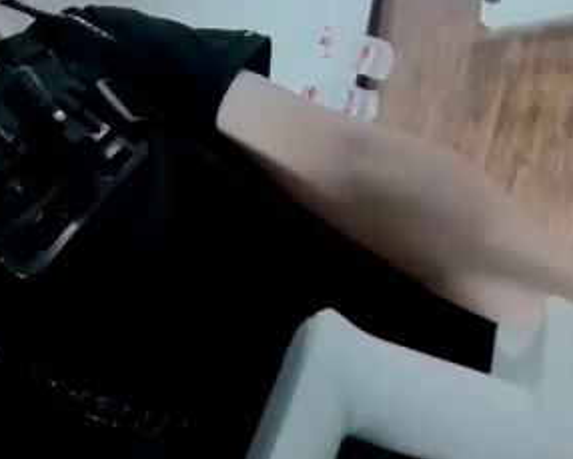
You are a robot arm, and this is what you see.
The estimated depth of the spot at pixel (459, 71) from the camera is 1.39 meters.
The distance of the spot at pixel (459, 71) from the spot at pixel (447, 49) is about 0.20 meters.
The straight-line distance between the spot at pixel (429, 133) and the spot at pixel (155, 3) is 1.98 meters.
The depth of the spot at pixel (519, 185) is 1.04 meters.
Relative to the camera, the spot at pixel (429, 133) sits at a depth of 1.59 meters.
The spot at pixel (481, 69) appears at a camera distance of 1.26 meters.
